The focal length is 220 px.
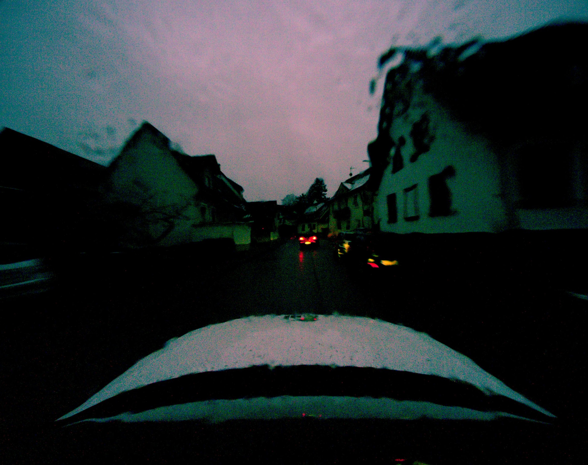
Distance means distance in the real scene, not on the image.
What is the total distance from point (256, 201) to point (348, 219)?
1400cm

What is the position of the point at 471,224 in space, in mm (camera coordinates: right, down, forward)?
(5541, -214, 7052)

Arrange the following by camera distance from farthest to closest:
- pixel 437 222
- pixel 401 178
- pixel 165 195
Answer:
pixel 165 195 → pixel 401 178 → pixel 437 222

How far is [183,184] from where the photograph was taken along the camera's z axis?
1622cm

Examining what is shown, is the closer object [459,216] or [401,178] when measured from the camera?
[459,216]

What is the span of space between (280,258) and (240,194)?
2406 centimetres

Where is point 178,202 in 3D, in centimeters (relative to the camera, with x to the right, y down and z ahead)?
(-875, -208, 1614)

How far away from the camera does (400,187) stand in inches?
468

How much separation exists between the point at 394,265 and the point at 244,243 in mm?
12728

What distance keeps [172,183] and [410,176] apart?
15.7 m

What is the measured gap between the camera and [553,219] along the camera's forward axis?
20.3 feet

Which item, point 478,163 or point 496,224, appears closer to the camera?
point 496,224

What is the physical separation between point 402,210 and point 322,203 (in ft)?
150

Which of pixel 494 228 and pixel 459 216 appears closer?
pixel 494 228

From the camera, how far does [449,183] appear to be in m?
7.98

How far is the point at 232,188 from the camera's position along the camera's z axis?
33241mm

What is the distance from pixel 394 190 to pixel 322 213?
4104 centimetres

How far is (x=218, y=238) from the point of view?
614 inches

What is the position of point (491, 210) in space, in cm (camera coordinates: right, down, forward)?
(554, -59, 631)

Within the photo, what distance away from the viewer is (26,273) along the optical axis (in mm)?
4141

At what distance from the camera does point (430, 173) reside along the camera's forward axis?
9143 mm

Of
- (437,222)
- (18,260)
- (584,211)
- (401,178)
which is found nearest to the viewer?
(18,260)

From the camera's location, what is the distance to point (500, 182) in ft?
20.6
